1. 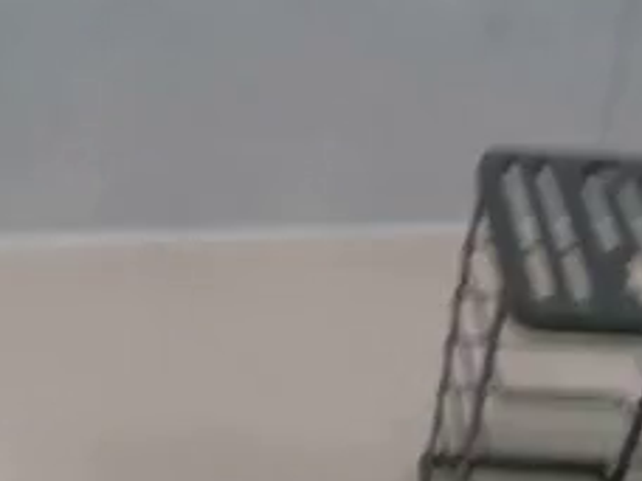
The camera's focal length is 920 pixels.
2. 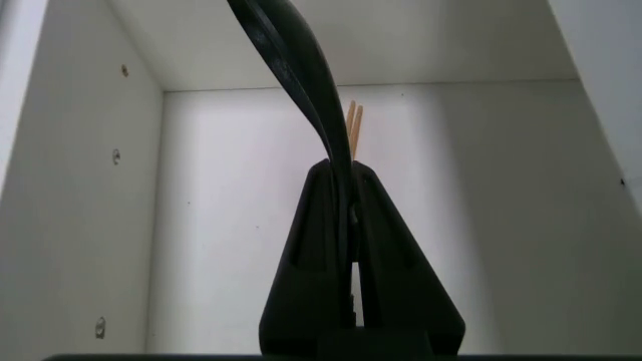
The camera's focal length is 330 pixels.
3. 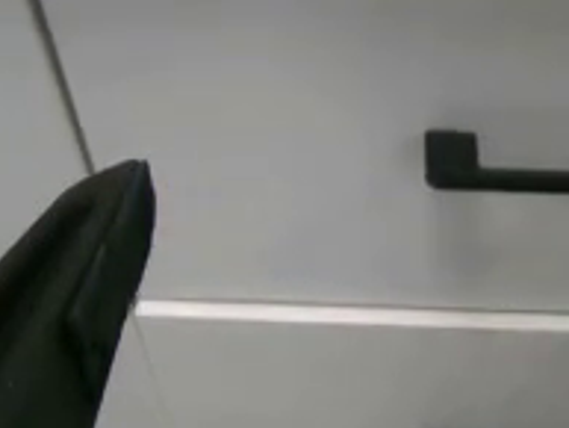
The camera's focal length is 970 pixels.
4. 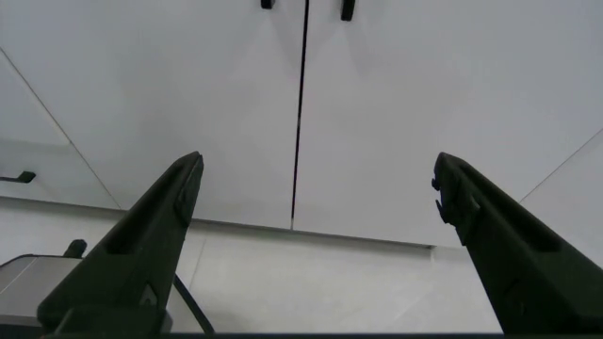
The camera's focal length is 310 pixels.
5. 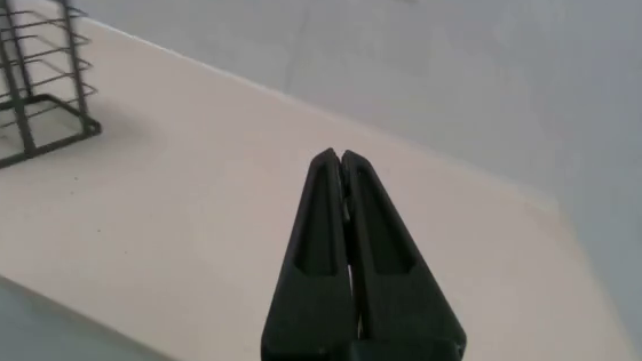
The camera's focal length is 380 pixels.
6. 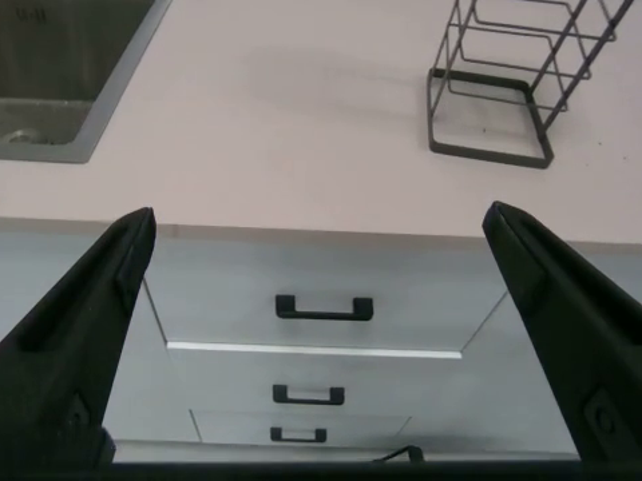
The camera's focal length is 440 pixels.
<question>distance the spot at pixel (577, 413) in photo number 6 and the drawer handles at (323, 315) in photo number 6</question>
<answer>362mm</answer>
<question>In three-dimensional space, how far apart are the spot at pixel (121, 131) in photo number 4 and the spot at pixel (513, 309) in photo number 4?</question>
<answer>555mm</answer>
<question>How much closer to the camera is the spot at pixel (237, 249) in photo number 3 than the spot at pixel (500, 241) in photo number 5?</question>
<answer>117mm</answer>
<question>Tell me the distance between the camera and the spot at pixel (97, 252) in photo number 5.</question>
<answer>359mm</answer>
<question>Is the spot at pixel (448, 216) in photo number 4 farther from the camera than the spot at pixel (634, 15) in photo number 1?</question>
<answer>No</answer>
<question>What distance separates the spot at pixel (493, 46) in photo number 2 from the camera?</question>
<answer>261mm</answer>
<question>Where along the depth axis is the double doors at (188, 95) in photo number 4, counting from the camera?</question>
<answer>423mm</answer>
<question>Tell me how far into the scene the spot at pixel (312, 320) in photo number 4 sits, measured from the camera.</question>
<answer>627mm</answer>
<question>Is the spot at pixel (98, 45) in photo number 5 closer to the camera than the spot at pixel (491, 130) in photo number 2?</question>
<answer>No</answer>
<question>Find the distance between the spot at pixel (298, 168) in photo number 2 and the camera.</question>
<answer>273mm</answer>
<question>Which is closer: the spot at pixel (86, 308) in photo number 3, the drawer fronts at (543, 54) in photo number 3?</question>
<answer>The spot at pixel (86, 308) in photo number 3</answer>
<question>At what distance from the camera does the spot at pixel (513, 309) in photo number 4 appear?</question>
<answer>77mm</answer>
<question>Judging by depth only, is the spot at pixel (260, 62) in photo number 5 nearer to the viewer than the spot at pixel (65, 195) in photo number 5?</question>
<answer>No</answer>
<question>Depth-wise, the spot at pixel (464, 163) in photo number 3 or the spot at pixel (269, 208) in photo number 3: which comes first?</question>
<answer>The spot at pixel (464, 163) in photo number 3</answer>
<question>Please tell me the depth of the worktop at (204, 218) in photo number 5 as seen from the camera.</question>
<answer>424mm</answer>
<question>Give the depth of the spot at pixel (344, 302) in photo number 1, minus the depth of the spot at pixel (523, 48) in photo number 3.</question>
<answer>431mm</answer>
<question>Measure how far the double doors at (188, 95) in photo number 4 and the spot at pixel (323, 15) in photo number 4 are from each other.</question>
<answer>214mm</answer>
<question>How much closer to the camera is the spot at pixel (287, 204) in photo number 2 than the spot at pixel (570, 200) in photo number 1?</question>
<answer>169mm</answer>
